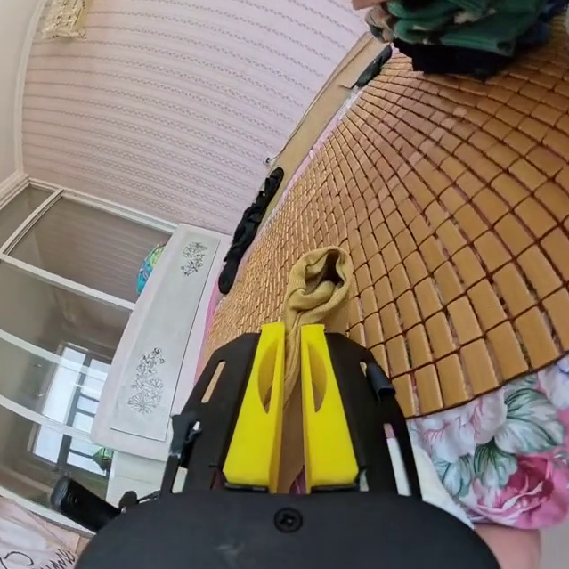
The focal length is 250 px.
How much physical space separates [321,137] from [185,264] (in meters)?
1.46

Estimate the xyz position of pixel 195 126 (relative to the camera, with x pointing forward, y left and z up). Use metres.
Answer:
(1.541, 0.616, 1.121)

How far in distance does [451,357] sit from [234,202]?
2.08 m

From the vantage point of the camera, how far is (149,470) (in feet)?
3.53

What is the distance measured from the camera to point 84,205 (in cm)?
179.1

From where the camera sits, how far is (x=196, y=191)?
192.6 centimetres

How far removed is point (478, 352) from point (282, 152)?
1.69 meters

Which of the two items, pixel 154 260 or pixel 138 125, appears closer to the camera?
pixel 138 125

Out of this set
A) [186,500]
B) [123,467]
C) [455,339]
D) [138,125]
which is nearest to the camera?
[186,500]

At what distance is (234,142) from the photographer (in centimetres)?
165.2

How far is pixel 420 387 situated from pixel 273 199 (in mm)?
1136

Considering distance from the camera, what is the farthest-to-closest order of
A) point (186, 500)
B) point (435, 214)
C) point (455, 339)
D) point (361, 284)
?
point (361, 284) > point (435, 214) > point (455, 339) > point (186, 500)

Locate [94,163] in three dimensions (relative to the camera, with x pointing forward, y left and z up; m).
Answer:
(1.615, 1.535, 1.051)

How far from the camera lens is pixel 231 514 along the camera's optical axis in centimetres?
3.8

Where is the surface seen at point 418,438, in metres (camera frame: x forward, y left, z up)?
(0.160, -0.111, -0.122)

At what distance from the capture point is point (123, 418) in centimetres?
113.3

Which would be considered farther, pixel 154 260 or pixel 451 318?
pixel 154 260

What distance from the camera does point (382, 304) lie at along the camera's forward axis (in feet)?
0.88

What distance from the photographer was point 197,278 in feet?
6.16

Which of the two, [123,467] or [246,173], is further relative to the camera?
[246,173]

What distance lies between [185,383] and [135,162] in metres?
1.69

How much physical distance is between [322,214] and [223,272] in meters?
1.01

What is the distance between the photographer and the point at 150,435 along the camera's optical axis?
1141mm
